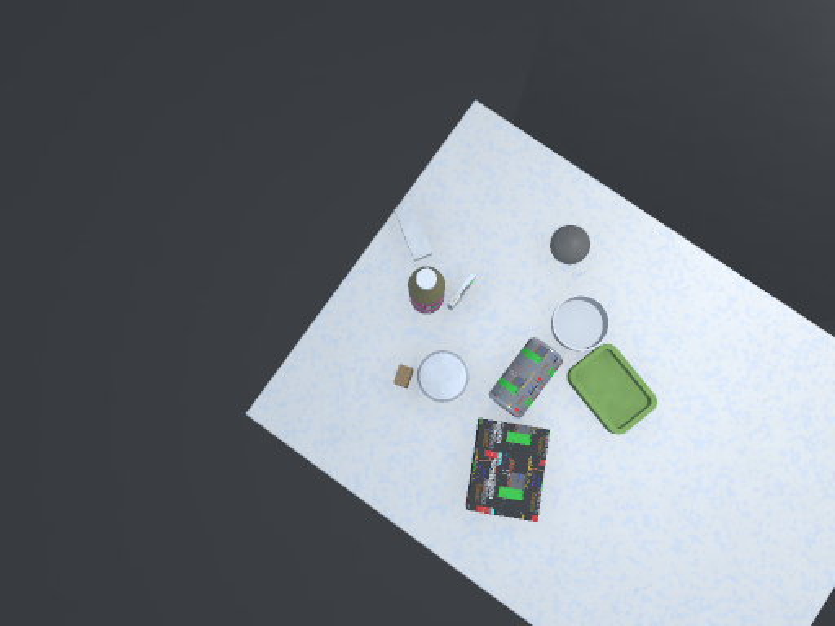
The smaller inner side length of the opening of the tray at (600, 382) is 3 inches.
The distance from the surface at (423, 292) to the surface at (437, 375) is 7 inches.
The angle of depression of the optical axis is 83 degrees.
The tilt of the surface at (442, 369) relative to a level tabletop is 0 degrees.
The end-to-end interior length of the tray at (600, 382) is 5 inches.
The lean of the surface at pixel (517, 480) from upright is 90 degrees.
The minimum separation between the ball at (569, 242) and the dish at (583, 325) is 2 inches.
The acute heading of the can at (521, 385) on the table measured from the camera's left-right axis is 52 degrees.
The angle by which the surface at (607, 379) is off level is 0 degrees.
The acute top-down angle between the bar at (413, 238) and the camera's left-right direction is 68 degrees.
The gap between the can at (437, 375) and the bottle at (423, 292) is 3 inches.
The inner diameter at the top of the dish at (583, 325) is 3 inches.
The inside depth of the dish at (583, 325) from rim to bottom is 1 inch.
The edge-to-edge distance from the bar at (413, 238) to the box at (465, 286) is 3 inches.
